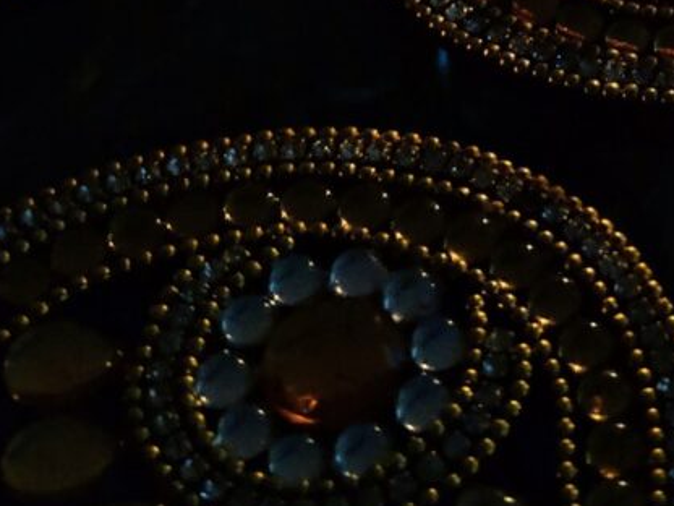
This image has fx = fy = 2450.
> Quick sanity check: the amber gemstone located at 331,362 more than 0.1m out from the camera?
Yep.
> Where along the depth axis is the surface at 538,34, counting from the camera? Reply in plain English.
The surface at 538,34 is at a depth of 0.246m.
> The surface at 528,197: less than 0.56m from camera?
Yep.
